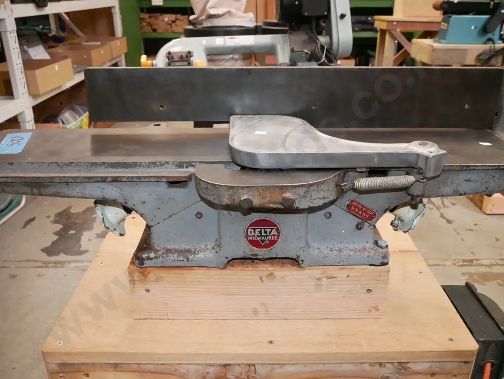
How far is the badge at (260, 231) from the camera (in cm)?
74.3
